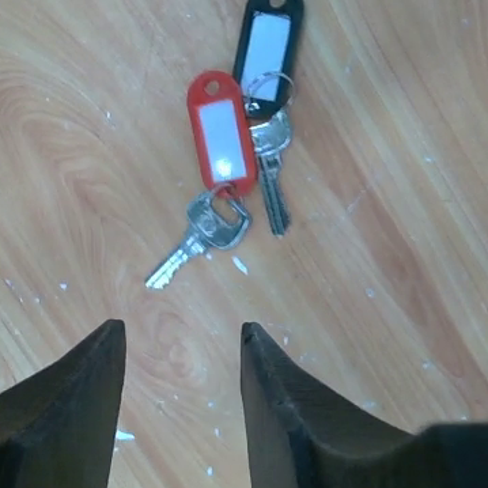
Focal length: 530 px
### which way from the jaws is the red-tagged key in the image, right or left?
Right

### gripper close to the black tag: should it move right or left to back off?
Left

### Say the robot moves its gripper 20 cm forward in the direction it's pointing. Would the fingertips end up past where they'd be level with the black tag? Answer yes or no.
Yes

